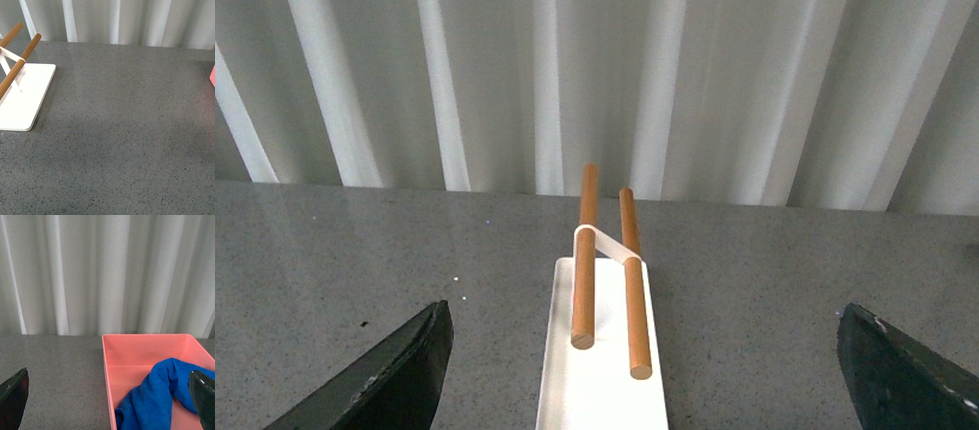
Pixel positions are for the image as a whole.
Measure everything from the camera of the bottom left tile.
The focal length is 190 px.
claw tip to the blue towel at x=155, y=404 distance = 298 millimeters
